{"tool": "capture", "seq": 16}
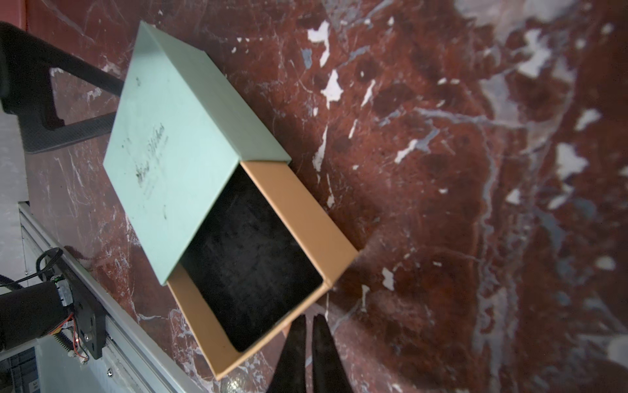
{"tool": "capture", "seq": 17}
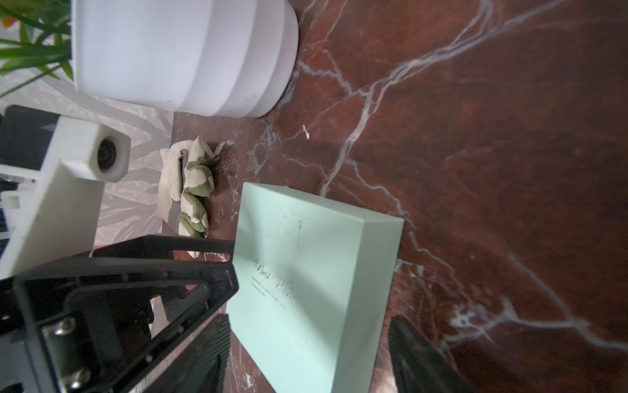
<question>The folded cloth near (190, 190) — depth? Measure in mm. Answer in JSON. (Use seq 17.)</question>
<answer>{"result_mm": 299}</answer>
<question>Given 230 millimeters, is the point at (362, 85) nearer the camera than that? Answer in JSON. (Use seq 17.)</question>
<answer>{"result": true}</answer>
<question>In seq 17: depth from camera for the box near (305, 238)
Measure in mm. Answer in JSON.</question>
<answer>{"result_mm": 101}</answer>
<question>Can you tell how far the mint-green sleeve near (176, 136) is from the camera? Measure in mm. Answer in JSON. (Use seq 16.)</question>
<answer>{"result_mm": 106}</answer>
